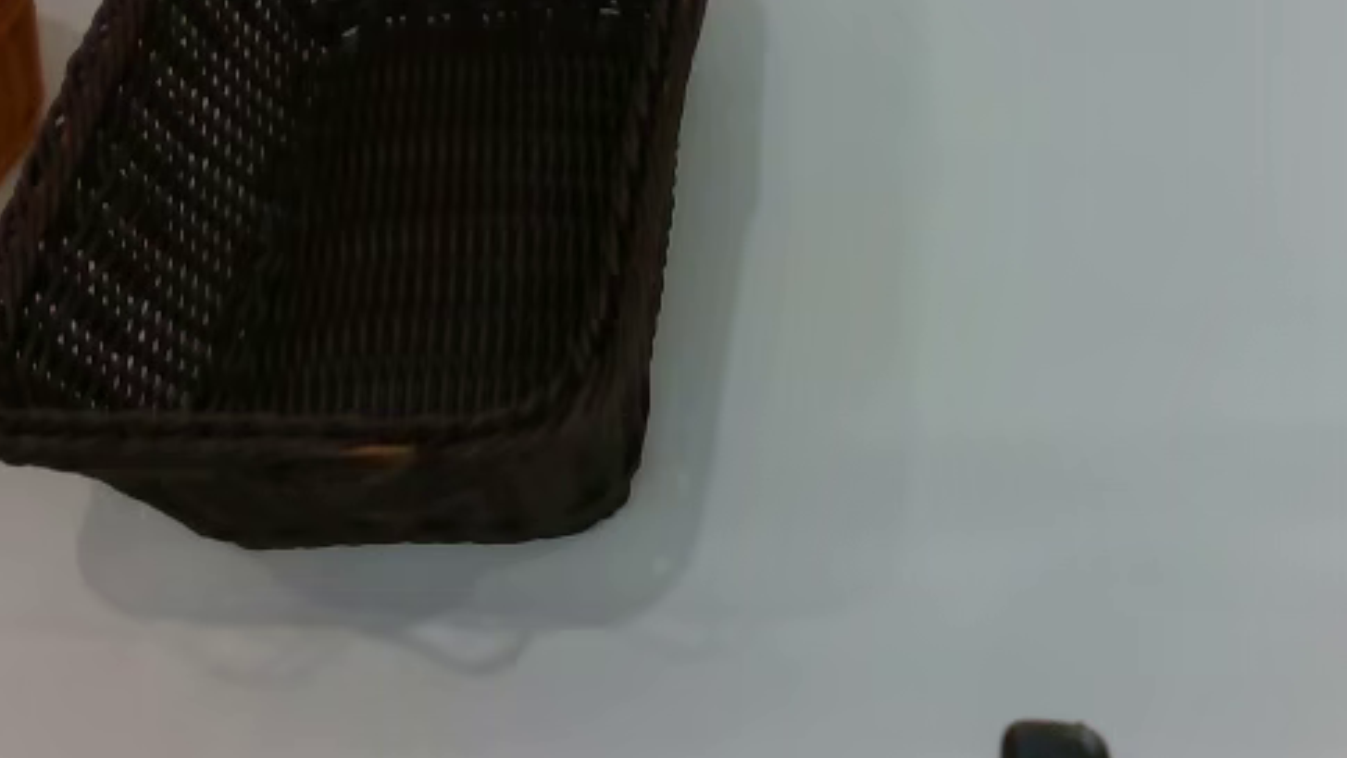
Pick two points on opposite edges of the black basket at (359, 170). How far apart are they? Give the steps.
Actual size ~ 19.8 cm
Edge pixels: (53, 102), (674, 190)
Apparent size = sqrt((674 - 53)**2 + (190 - 102)**2) = 627 px
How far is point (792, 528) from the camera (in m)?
0.534
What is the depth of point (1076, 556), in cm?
52.4
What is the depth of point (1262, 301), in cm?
57.5
